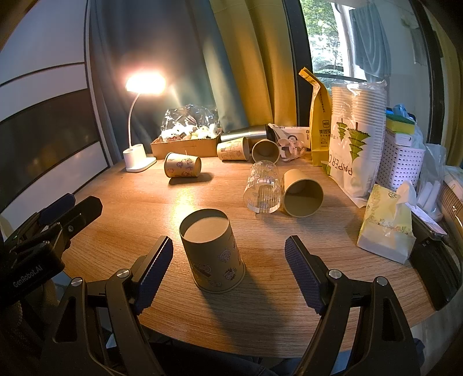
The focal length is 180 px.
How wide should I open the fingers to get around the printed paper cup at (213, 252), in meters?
about 0.054 meters
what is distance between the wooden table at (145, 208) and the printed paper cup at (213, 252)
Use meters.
about 0.265 meters
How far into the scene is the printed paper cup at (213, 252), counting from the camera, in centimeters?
about 16.2 centimeters
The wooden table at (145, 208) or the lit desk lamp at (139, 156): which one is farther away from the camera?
the lit desk lamp
